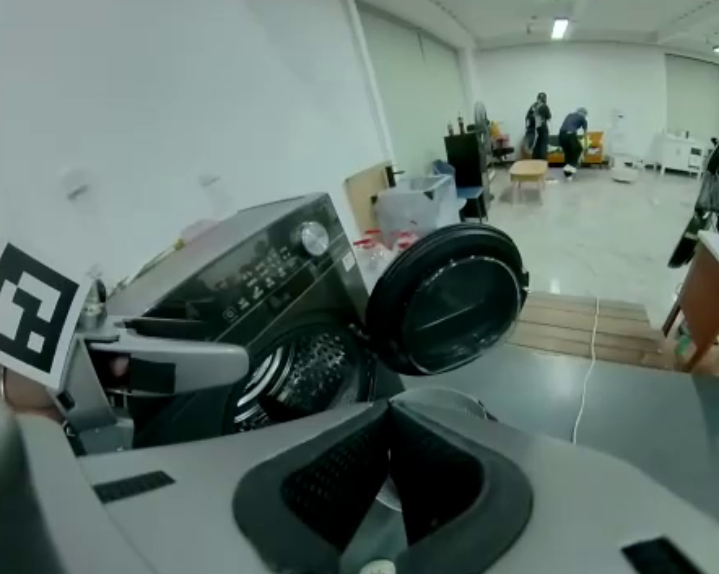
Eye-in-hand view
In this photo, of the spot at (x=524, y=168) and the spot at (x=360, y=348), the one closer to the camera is the spot at (x=360, y=348).
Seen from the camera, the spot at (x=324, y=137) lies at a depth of 1.4 m.
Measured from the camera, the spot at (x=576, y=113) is 2.8 m away.
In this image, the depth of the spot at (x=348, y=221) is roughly 1.7 m.
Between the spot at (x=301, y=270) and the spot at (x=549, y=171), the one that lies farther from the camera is the spot at (x=549, y=171).
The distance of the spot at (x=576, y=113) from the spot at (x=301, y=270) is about 5.6 m.
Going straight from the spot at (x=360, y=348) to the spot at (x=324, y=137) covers 1.4 m.
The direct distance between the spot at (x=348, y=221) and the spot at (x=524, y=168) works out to 2.8 m.
